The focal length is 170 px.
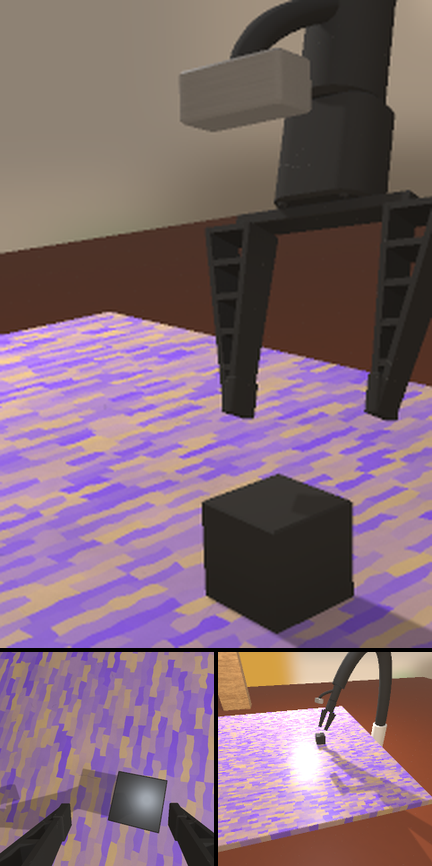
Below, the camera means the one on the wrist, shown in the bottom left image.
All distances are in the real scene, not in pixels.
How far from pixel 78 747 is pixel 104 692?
0.09 meters

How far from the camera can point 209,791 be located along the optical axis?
19.3 cm

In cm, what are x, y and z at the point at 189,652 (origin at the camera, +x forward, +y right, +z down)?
(24.0, 12.0, -15.5)

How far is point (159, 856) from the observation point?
0.626 feet

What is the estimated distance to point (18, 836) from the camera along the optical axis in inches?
9.30

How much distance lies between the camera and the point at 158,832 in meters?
0.15

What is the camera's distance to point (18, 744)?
27.0cm

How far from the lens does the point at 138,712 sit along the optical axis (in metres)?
0.24

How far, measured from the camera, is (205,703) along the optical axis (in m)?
0.22

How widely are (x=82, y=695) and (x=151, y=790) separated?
0.592 ft

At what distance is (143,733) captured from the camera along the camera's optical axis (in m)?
0.23

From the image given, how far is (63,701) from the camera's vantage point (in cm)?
27.0

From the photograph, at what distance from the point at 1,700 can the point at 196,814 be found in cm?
33.8

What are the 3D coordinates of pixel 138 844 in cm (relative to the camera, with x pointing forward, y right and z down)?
(19.9, 3.7, 10.0)

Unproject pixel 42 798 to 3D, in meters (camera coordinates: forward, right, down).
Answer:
(0.241, -0.087, 0.054)
